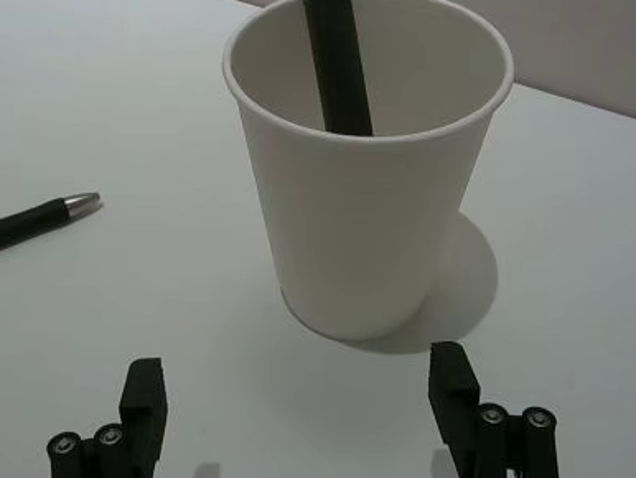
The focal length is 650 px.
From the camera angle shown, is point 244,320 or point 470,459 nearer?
point 470,459

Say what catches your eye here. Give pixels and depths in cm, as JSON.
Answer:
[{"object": "red-capped marker", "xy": [330, 17], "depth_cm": 20.4}]

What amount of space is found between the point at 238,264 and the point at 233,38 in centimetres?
13.0

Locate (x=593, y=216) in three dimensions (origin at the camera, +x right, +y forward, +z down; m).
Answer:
(0.132, 0.319, -0.011)

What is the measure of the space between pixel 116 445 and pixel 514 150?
0.893 ft

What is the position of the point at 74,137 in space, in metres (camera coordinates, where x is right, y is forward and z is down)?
(-0.140, 0.362, -0.058)

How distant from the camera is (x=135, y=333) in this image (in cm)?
27.5

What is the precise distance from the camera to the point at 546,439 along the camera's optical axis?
0.15 m

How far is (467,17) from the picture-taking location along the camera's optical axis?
20.6 cm

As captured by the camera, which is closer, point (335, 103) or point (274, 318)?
point (335, 103)

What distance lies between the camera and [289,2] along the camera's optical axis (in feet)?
0.70

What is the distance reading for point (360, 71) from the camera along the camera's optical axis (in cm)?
21.3

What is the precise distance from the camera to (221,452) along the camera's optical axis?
9.59 inches

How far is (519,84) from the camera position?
0.40 metres

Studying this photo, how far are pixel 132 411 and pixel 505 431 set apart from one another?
0.08 m

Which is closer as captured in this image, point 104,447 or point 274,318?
point 104,447

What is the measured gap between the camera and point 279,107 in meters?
0.23

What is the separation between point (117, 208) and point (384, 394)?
0.16 m
